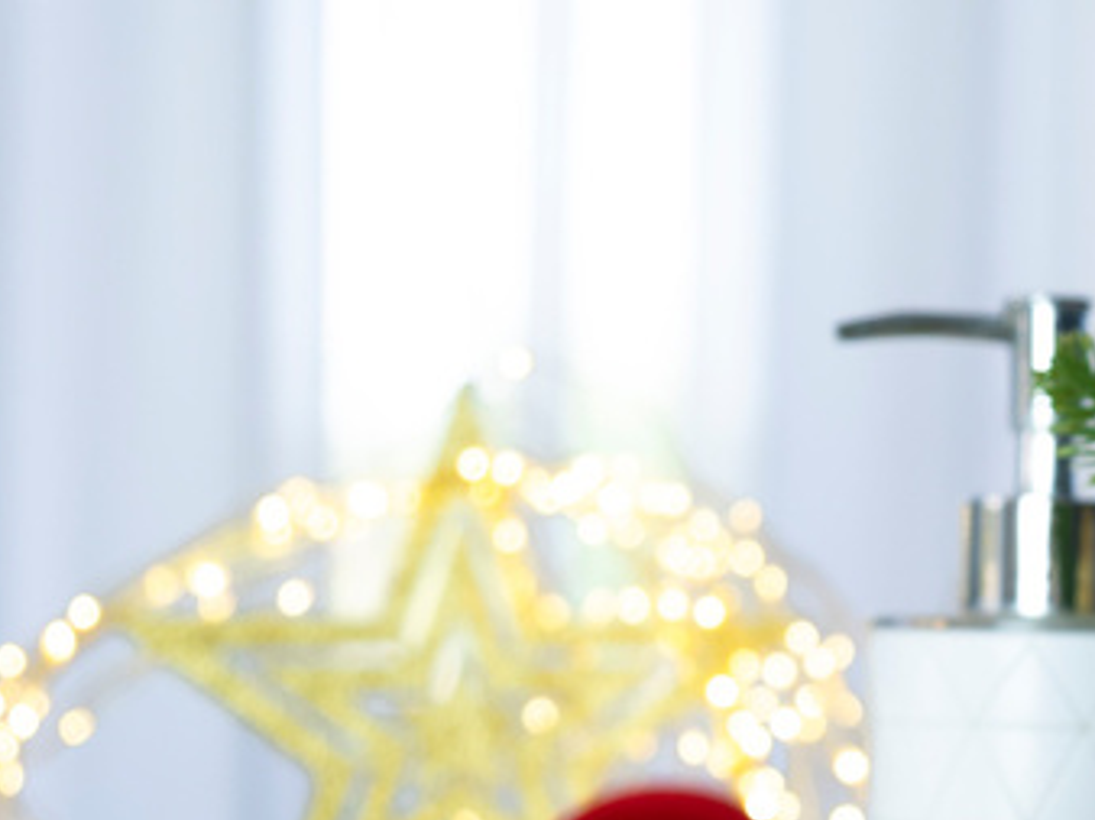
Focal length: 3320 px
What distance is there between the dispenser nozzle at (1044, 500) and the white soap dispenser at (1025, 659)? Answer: 3.9 centimetres
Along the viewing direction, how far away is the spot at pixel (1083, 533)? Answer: 70.7 centimetres
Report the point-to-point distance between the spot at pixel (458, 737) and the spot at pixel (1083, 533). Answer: 31.2 centimetres
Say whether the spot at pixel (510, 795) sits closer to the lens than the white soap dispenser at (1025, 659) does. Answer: no
